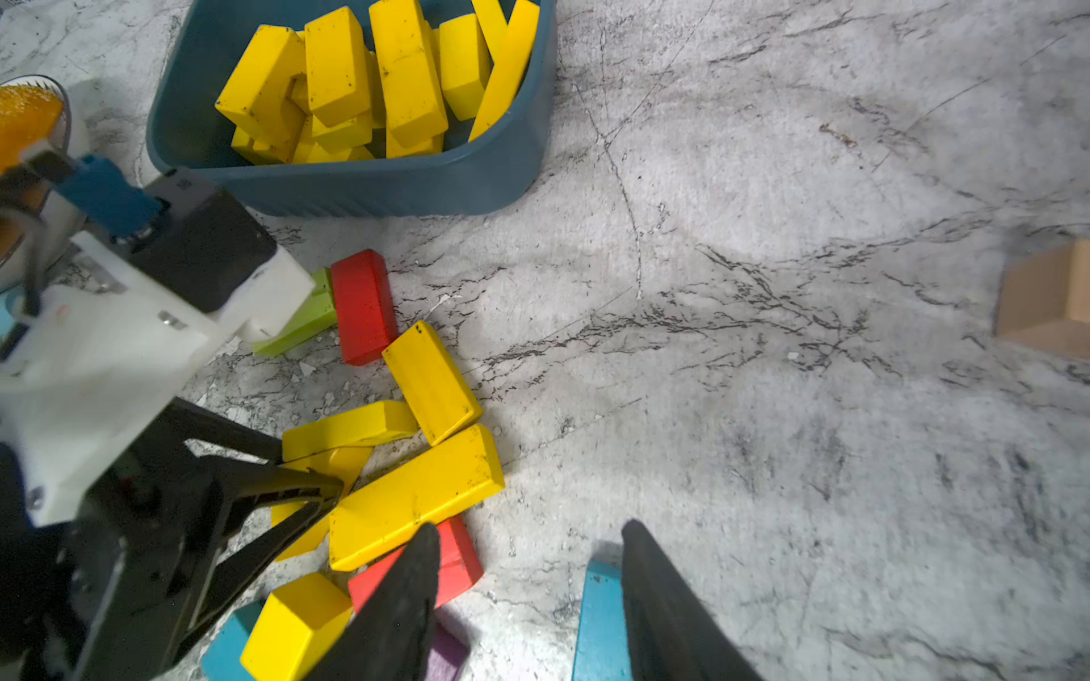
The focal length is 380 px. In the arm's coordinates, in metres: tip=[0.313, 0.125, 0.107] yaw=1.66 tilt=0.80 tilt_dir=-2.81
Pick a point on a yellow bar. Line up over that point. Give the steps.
Yellow bar: at (452, 476)
Going straight down, the gripper lands at: (579, 505)
Error right in the image ≈ -0.060 m
Error up in the image ≈ 0.011 m
Image right, in the arm's axes = (cos(yaw), sin(yaw)) = (cos(1.66), sin(1.66)) = (-0.089, 0.996)
Image up, in the arm's axes = (-sin(yaw), cos(yaw)) = (-0.996, -0.089)
Move = error right × image right + error up × image up = -0.060 × (-0.089, 0.996) + 0.011 × (-0.996, -0.089) = (-0.006, -0.061) m
Goal = tip + move = (0.313, 0.125) + (-0.006, -0.061) = (0.307, 0.064) m
Distance to move = √((-0.006)² + (-0.061)²) = 0.061 m
Lined up to begin with (within 0.02 m)? 0.061 ≥ 0.02, so no
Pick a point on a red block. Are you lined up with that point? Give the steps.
Red block: at (361, 285)
Going straight down, the gripper lands at: (579, 505)
Error right in the image ≈ -0.124 m
Error up in the image ≈ 0.110 m
Image right, in the arm's axes = (cos(yaw), sin(yaw)) = (cos(1.66), sin(1.66)) = (-0.089, 0.996)
Image up, in the arm's axes = (-sin(yaw), cos(yaw)) = (-0.996, -0.089)
Move = error right × image right + error up × image up = -0.124 × (-0.089, 0.996) + 0.110 × (-0.996, -0.089) = (-0.099, -0.133) m
Goal = tip + move = (0.313, 0.125) + (-0.099, -0.133) = (0.214, -0.008) m
Distance to move = √((-0.099)² + (-0.133)²) = 0.166 m
Lined up (within 0.02 m)? 0.166 ≥ 0.02, so no
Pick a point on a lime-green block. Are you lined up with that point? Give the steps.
Lime-green block: at (315, 315)
Going straight down, the gripper lands at: (579, 505)
Error right in the image ≈ -0.153 m
Error up in the image ≈ 0.095 m
Image right, in the arm's axes = (cos(yaw), sin(yaw)) = (cos(1.66), sin(1.66)) = (-0.089, 0.996)
Image up, in the arm's axes = (-sin(yaw), cos(yaw)) = (-0.996, -0.089)
Move = error right × image right + error up × image up = -0.153 × (-0.089, 0.996) + 0.095 × (-0.996, -0.089) = (-0.081, -0.161) m
Goal = tip + move = (0.313, 0.125) + (-0.081, -0.161) = (0.232, -0.036) m
Distance to move = √((-0.081)² + (-0.161)²) = 0.180 m
Lined up (within 0.02 m)? 0.180 ≥ 0.02, so no
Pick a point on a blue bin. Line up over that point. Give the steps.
Blue bin: at (467, 180)
Going straight down, the gripper lands at: (579, 505)
Error right in the image ≈ -0.043 m
Error up in the image ≈ 0.137 m
Image right, in the arm's axes = (cos(yaw), sin(yaw)) = (cos(1.66), sin(1.66)) = (-0.089, 0.996)
Image up, in the arm's axes = (-sin(yaw), cos(yaw)) = (-0.996, -0.089)
Move = error right × image right + error up × image up = -0.043 × (-0.089, 0.996) + 0.137 × (-0.996, -0.089) = (-0.133, -0.055) m
Goal = tip + move = (0.313, 0.125) + (-0.133, -0.055) = (0.180, 0.070) m
Distance to move = √((-0.133)² + (-0.055)²) = 0.144 m
Lined up to begin with (within 0.02 m)? 0.144 ≥ 0.02, so no
